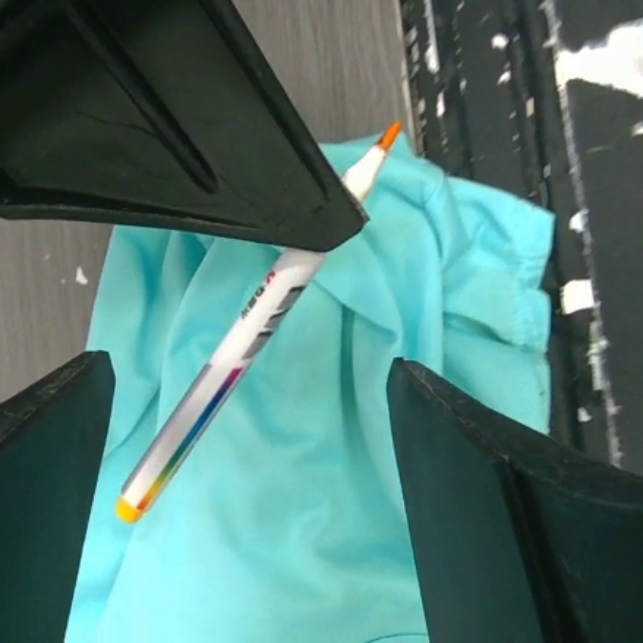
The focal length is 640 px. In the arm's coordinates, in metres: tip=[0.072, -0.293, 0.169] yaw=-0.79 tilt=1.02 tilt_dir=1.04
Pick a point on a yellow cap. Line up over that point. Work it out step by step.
Yellow cap: at (125, 510)
Where the gripper would land: (364, 364)
Gap right in the picture: about -0.048 m
Gap up in the picture: about -0.041 m
Picture right, in the arm's axes = (cos(yaw), sin(yaw)) = (cos(-0.79), sin(-0.79)) = (0.704, -0.710)
Picture up, in the arm's axes = (-sin(yaw), cos(yaw)) = (0.710, 0.704)
Move = gap right * picture right + gap up * picture up = -0.048 * (0.704, -0.710) + (-0.041) * (0.710, 0.704) = (-0.063, 0.005) m
Goal = tip + move = (0.072, -0.293) + (-0.063, 0.005) = (0.009, -0.288) m
Length of the move = sqrt((-0.063)^2 + 0.005^2) = 0.063 m
Lined up before the move (within 0.02 m)? 0.063 >= 0.02, so no
